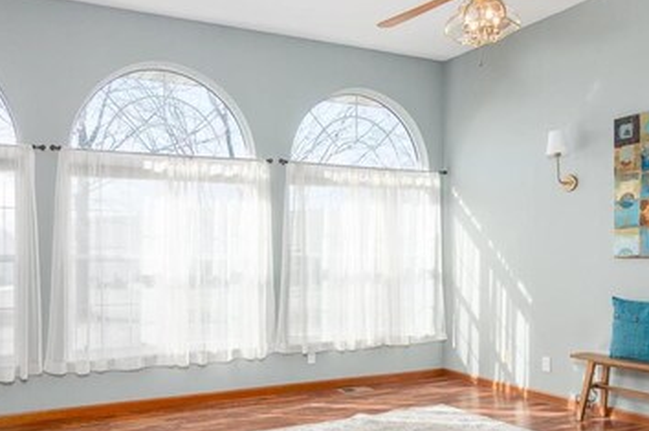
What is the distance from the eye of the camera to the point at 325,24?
5.36 metres

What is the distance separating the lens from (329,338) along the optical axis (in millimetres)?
5495

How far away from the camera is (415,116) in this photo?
20.8 feet

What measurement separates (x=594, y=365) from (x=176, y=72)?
4.09 metres

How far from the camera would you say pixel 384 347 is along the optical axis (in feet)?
19.4

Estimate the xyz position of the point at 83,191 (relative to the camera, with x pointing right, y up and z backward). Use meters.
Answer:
(-1.87, 0.18, -4.39)

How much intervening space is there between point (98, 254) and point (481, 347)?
3.73 meters

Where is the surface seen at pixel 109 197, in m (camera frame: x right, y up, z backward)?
(-1.71, 0.14, -4.51)

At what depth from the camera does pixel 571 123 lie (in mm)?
5241

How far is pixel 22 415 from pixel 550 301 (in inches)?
173

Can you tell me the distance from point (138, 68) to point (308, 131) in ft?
5.57

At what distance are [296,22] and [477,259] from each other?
9.29 ft

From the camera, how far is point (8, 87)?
428 cm

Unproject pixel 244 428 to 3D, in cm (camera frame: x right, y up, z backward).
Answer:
(-59, -155, -414)

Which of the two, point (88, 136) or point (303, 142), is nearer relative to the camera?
point (88, 136)

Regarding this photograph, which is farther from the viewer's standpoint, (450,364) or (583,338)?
(450,364)

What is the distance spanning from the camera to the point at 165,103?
5.02 meters

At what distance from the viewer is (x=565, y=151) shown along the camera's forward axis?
515 centimetres

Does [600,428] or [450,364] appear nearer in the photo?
[600,428]

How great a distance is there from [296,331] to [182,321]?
43.9 inches

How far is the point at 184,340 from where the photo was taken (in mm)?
4689
